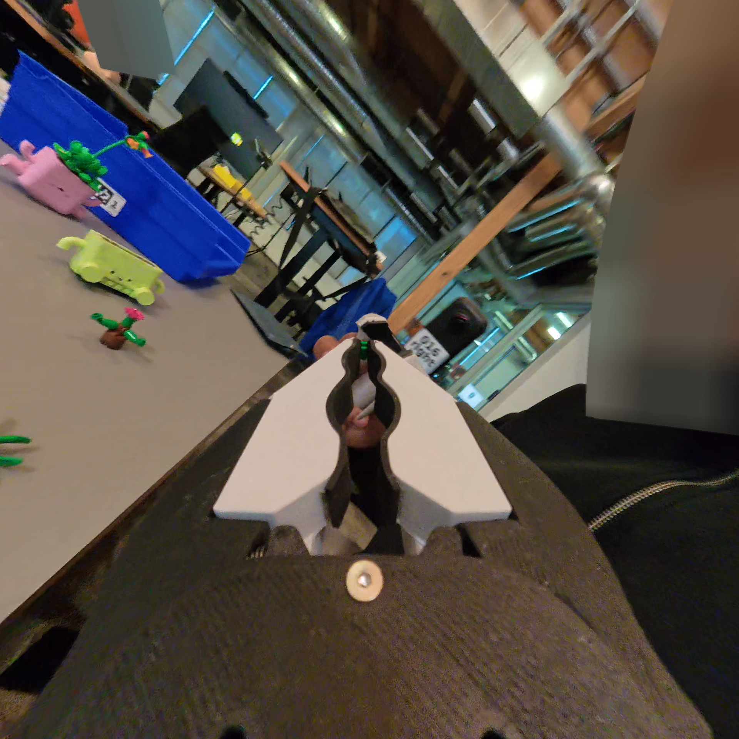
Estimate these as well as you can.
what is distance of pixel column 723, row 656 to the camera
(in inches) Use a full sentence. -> The distance from the camera to pixel column 723, row 656 is 5.5 inches.
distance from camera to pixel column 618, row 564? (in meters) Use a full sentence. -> Relative to the camera, pixel column 618, row 564 sits at a depth of 0.193 meters.
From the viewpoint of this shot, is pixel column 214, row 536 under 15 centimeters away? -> yes
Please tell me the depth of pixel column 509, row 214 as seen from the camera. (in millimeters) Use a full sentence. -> The distance from the camera to pixel column 509, row 214 is 2789 millimeters.
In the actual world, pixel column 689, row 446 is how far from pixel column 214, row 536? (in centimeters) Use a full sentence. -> The vector from pixel column 689, row 446 to pixel column 214, row 536 has a length of 32.4 centimeters.
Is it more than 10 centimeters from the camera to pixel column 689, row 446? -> yes
